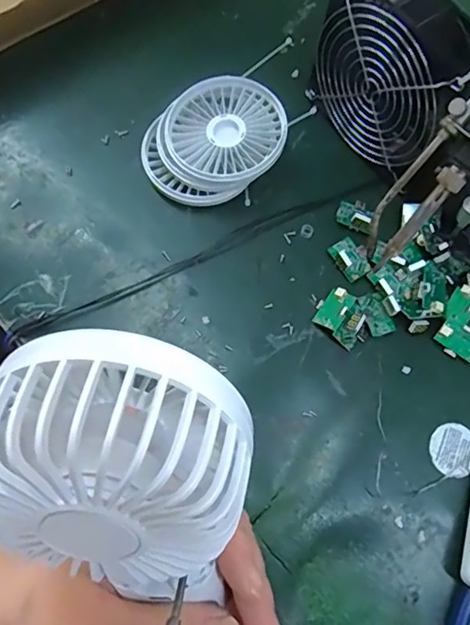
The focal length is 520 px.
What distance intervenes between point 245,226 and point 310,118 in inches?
4.45

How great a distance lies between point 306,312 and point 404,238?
11.6cm

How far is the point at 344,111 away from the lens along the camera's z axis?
389 millimetres

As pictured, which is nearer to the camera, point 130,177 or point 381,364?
point 381,364

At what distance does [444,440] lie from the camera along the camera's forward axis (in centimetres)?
34.6

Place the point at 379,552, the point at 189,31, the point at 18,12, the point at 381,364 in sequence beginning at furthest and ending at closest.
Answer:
the point at 189,31 > the point at 18,12 > the point at 381,364 > the point at 379,552

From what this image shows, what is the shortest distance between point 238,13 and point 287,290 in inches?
10.62

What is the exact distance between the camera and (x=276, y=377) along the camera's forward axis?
0.362 metres

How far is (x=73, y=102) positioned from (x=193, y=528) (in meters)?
0.375

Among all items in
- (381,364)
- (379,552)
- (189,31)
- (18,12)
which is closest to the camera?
(379,552)

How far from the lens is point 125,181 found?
40.4 centimetres

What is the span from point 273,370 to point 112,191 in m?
0.186

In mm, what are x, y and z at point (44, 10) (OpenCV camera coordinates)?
(-155, -246, 424)

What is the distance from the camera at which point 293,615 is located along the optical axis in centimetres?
31.7

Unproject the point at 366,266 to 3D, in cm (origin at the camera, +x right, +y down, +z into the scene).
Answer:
(9.8, -3.5, 38.2)

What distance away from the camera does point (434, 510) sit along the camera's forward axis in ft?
1.093

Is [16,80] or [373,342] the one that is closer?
[373,342]

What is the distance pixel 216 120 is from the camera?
389 millimetres

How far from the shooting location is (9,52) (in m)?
0.440

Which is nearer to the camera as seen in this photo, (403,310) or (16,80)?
(403,310)

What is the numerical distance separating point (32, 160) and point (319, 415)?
0.292 m

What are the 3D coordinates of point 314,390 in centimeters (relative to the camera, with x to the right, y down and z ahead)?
(5.5, 5.4, 35.9)

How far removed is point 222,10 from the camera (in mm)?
463
